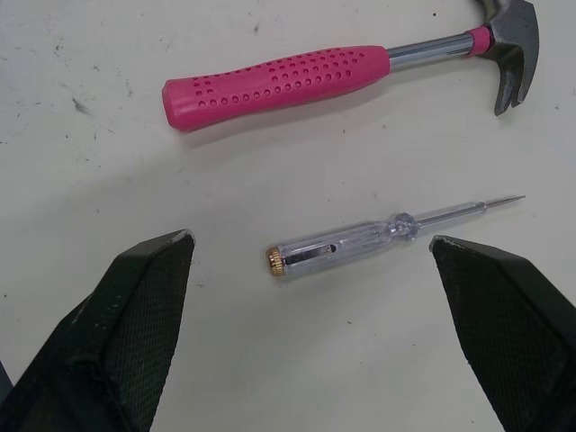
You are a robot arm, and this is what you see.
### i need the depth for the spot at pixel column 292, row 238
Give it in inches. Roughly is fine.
6 in

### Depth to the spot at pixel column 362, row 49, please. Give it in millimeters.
160 mm

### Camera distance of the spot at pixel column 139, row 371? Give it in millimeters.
65 mm

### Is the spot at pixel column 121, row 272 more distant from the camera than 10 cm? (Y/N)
N

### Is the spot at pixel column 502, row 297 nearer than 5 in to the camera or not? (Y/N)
Y

